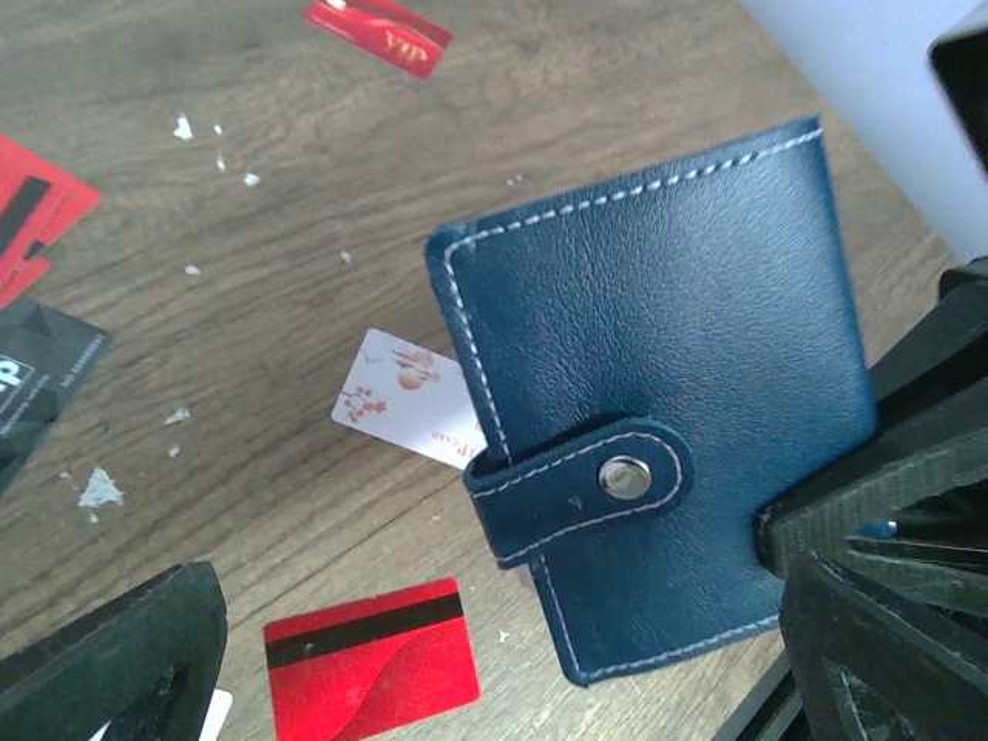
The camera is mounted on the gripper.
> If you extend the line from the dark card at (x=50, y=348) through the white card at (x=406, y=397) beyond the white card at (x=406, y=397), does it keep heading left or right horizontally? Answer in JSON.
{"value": "right"}
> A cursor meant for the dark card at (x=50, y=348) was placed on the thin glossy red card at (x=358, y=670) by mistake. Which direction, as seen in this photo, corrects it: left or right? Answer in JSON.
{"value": "left"}
